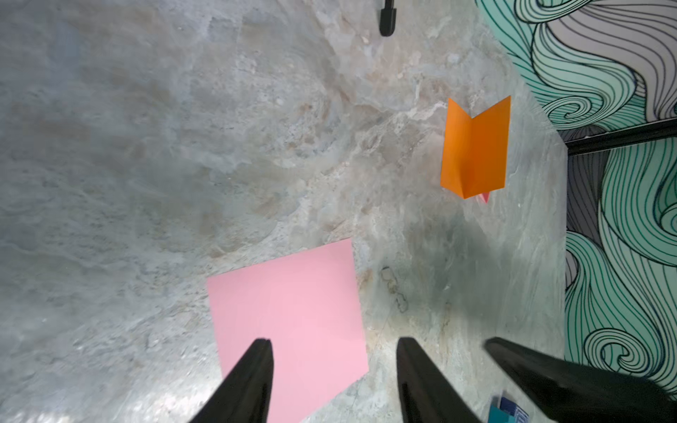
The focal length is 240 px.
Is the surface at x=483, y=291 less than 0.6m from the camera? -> yes
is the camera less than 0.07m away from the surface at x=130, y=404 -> no
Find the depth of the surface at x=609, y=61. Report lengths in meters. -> 0.469m
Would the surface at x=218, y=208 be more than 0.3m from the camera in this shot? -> no
